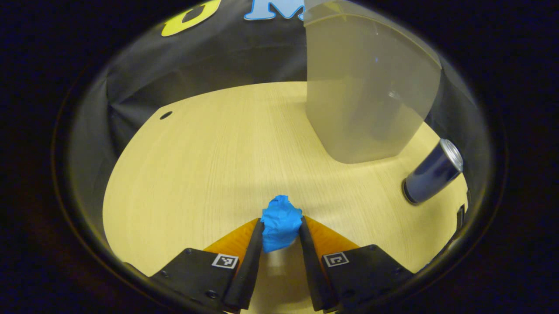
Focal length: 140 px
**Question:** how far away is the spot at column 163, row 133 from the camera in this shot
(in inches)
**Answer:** 11.8in

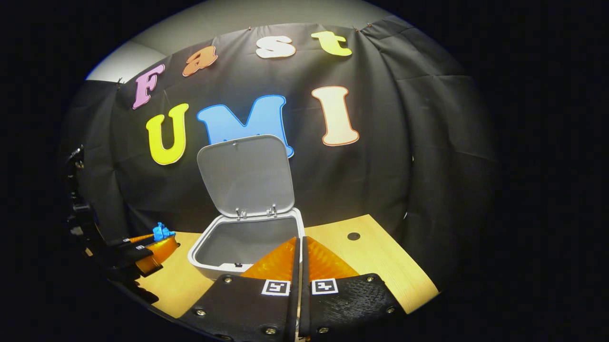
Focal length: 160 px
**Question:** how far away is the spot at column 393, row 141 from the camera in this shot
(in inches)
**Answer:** 23.8in

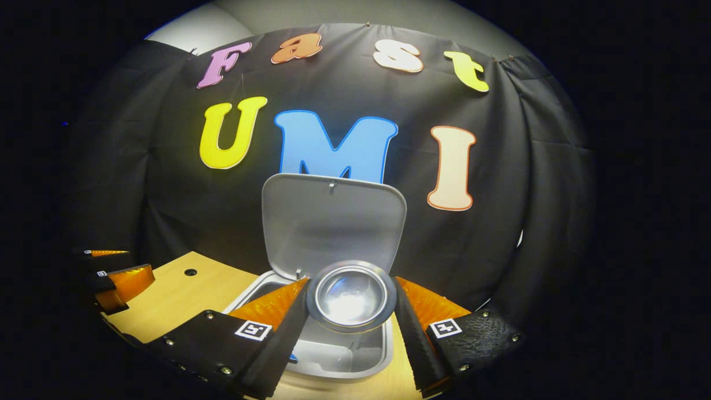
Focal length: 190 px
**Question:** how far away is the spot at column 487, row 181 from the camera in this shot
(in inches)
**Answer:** 19.1in

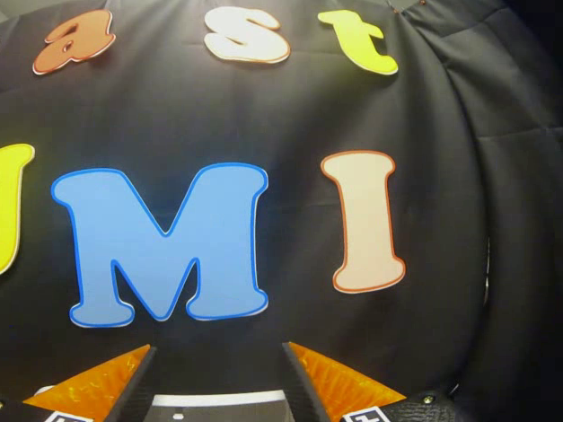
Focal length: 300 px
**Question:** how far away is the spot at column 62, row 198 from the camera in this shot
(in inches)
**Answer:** 13.5in

